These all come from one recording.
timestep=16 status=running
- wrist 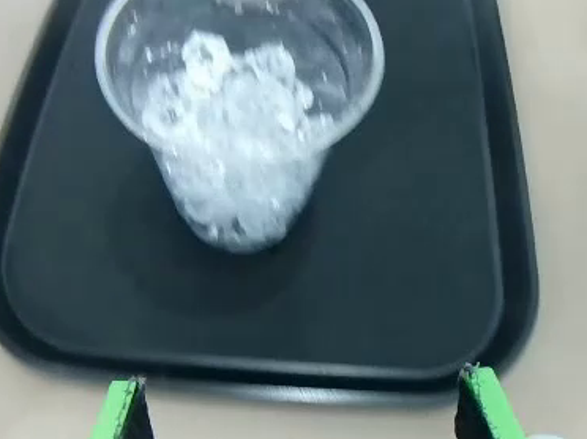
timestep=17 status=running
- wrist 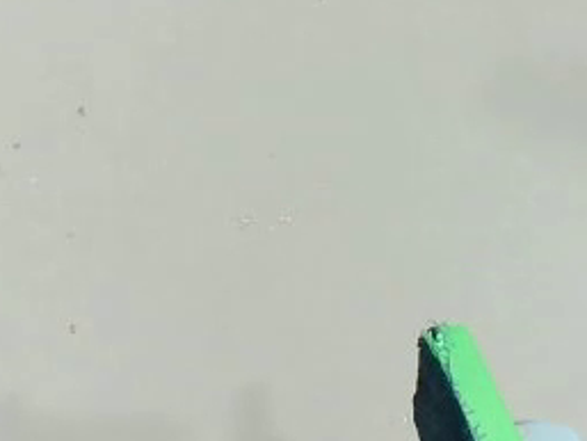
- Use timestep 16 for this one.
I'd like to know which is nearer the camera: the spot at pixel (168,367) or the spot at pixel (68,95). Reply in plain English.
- The nearer one is the spot at pixel (168,367).
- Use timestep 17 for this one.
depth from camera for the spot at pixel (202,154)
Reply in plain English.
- 35.5 cm from the camera.
